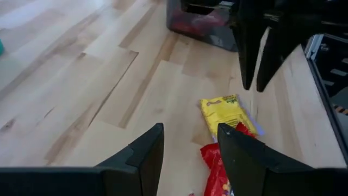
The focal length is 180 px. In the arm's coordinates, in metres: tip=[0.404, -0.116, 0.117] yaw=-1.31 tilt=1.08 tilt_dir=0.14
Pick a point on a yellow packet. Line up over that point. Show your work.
Yellow packet: pixel (224, 113)
Spot straight below the gripper: (161, 184)
Gap right in the image ≈ 0.082 m
Gap up in the image ≈ 0.095 m
Image right, in the arm's axes = (cos(yaw), sin(yaw)) = (cos(-1.31), sin(-1.31)) = (0.258, -0.966)
Image up, in the arm's axes = (-sin(yaw), cos(yaw)) = (0.966, 0.258)
Move = gap right * image right + gap up * image up = 0.082 * (0.258, -0.966) + 0.095 * (0.966, 0.258) = (0.113, -0.055) m
New position = tip + move = (0.404, -0.116) + (0.113, -0.055) = (0.517, -0.171) m
Distance to move = sqrt(0.113^2 + (-0.055)^2) = 0.126 m
Already lined up (within 0.02 m)? 0.126 >= 0.02, so no
